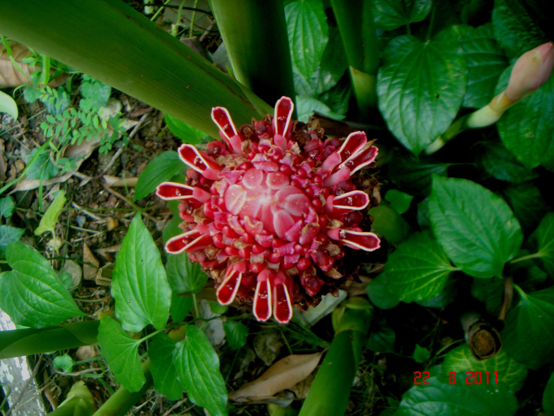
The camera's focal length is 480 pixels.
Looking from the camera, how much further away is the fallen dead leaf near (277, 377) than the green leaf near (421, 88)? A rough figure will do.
92 millimetres.
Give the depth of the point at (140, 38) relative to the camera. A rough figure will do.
206 millimetres.
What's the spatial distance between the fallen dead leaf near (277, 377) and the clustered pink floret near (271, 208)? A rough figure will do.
203 millimetres.
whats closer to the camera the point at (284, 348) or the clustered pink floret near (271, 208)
The clustered pink floret near (271, 208).
